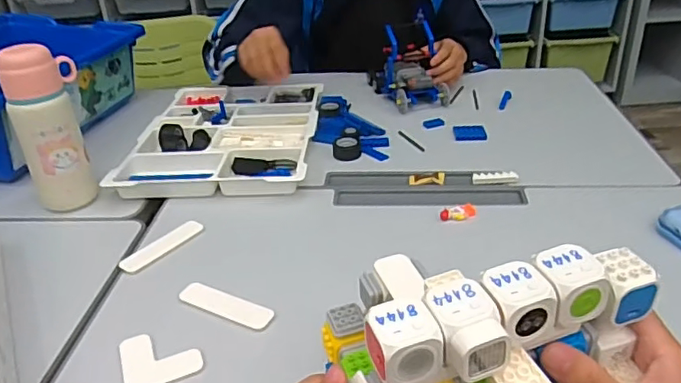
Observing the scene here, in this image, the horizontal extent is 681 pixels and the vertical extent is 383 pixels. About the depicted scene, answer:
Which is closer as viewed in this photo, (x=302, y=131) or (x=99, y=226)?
(x=99, y=226)

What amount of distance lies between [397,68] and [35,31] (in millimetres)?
693

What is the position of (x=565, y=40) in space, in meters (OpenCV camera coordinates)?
(0.964, -0.650, 2.438)

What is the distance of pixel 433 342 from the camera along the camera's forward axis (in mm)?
268

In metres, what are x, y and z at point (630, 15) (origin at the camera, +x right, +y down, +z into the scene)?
(1.202, -0.728, 2.354)

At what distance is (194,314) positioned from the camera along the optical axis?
0.563m

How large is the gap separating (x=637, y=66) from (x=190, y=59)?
196.4 cm

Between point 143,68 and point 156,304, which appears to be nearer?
point 156,304

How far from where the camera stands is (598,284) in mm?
289

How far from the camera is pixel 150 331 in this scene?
1.789 feet

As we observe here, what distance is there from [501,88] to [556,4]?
155.4 cm

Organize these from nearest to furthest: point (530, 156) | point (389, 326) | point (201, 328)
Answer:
point (389, 326) < point (201, 328) < point (530, 156)

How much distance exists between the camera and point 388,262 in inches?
16.88

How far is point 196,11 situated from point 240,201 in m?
1.768

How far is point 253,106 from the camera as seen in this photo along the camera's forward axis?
0.963 metres

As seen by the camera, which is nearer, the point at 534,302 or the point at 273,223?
the point at 534,302

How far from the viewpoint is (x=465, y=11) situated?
1251 mm

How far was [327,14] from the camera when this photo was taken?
122.1 centimetres

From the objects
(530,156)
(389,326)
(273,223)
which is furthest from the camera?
(530,156)

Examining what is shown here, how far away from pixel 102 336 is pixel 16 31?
788 mm

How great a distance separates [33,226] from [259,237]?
0.970 feet

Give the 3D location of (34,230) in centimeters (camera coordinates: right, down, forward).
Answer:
(-38.0, 4.9, 70.7)

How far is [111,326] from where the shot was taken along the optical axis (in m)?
0.557
